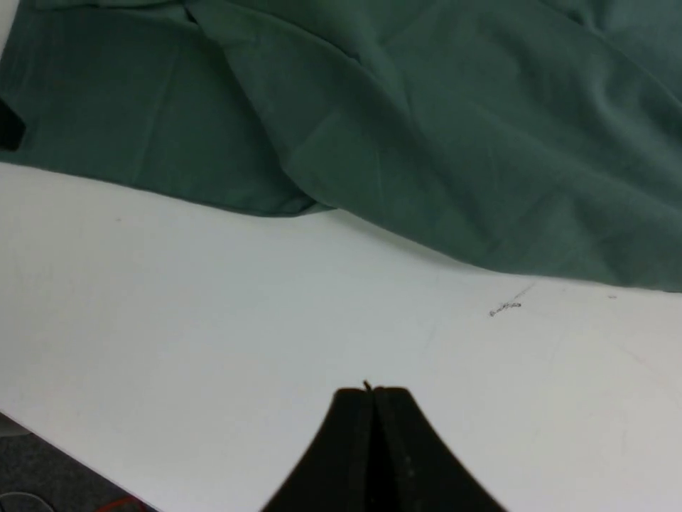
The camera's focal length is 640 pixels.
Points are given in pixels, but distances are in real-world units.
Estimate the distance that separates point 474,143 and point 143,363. 24.4 centimeters
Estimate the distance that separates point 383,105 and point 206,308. 16.4 centimeters
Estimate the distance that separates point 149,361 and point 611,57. 32.0 centimeters
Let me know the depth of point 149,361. 40.8 centimeters
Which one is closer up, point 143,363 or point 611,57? point 611,57
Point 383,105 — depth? 36.8 centimeters
